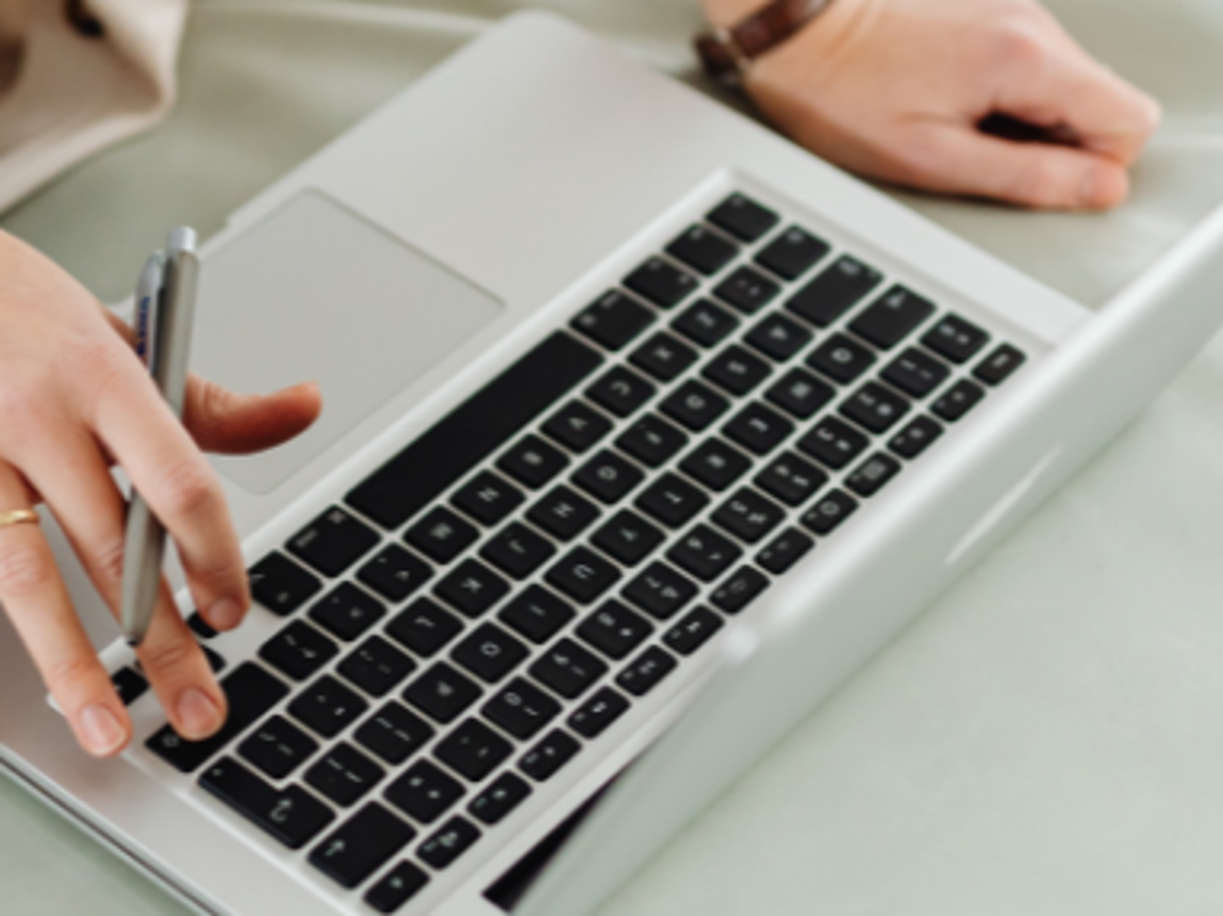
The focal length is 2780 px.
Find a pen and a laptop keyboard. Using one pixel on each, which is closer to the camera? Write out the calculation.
Pen: pixel (174, 390), depth ≈ 72.5 cm
Laptop keyboard: pixel (569, 540), depth ≈ 80.1 cm
Depths: 72.5 < 80.1
Closer: pen
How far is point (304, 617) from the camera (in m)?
0.774
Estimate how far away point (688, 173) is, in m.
0.910
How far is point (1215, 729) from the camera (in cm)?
80.6
